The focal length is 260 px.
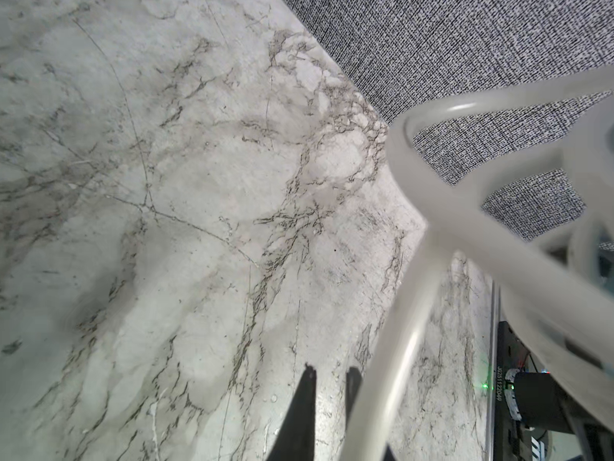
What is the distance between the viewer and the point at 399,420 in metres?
0.243

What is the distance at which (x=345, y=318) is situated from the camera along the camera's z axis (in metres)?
0.252

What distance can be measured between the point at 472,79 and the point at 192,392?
51.3 cm

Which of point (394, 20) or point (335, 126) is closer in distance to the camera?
point (335, 126)

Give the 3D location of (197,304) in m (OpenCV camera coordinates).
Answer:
(-0.078, 0.051, 0.193)

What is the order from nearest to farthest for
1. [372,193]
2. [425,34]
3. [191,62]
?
1. [191,62]
2. [372,193]
3. [425,34]

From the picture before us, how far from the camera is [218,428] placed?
0.173 meters

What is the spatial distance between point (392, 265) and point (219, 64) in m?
0.284

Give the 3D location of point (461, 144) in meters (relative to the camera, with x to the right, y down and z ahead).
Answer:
(0.284, -0.147, 0.455)

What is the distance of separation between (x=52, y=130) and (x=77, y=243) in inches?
3.00

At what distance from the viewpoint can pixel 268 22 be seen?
34.5 centimetres

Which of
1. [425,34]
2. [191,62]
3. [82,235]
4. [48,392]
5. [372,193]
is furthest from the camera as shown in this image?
[425,34]

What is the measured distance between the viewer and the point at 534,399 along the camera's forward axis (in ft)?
0.942

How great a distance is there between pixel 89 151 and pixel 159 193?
4.8cm

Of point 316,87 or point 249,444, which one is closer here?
point 249,444

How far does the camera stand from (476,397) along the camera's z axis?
311 millimetres

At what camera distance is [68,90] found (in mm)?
200

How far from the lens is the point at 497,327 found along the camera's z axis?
0.386 m

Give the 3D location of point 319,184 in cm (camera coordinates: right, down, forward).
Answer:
(1.6, -4.9, 29.5)

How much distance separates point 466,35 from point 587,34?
0.461 feet

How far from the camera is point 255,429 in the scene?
18.3 centimetres

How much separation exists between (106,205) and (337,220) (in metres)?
0.201

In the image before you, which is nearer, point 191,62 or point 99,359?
point 99,359
